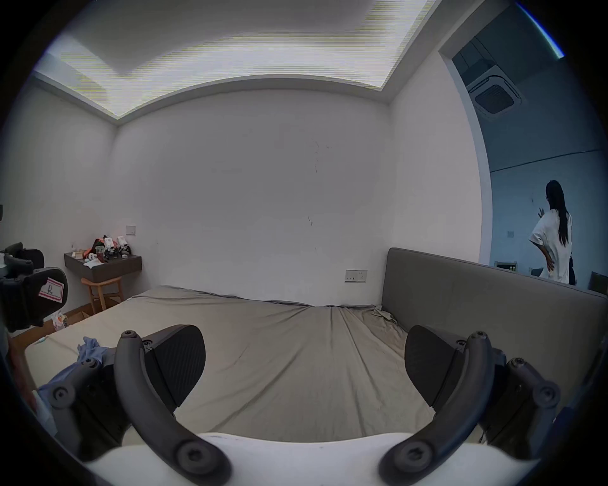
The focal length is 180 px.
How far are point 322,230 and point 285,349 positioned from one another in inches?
33.99

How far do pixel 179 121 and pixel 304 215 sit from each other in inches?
61.10

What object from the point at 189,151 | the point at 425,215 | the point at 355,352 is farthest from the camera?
the point at 189,151

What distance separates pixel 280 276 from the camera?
1356 mm

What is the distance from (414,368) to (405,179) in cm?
141.5

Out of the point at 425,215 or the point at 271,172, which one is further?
the point at 271,172

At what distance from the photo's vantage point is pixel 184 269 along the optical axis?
1.322m

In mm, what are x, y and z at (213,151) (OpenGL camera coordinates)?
(-750, 763, -1255)

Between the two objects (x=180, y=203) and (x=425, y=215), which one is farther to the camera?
(x=180, y=203)

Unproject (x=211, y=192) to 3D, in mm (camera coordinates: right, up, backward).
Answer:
(-741, 410, -1282)

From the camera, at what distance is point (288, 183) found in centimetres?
130.2

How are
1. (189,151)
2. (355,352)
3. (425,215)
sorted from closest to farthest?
(355,352) → (425,215) → (189,151)

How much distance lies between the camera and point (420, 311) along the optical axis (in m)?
0.839

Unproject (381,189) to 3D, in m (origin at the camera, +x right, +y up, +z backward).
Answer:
(0.626, 0.437, -1.330)

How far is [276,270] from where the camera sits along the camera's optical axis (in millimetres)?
1351

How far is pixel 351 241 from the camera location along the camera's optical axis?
135.3cm

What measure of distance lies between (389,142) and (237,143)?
1298 mm

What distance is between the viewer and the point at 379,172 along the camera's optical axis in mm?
1319

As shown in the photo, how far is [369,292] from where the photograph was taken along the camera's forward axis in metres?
1.393

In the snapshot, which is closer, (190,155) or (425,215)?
(425,215)

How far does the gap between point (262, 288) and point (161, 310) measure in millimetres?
775

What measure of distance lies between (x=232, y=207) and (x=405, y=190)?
1317 mm

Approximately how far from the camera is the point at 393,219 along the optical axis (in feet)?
4.435
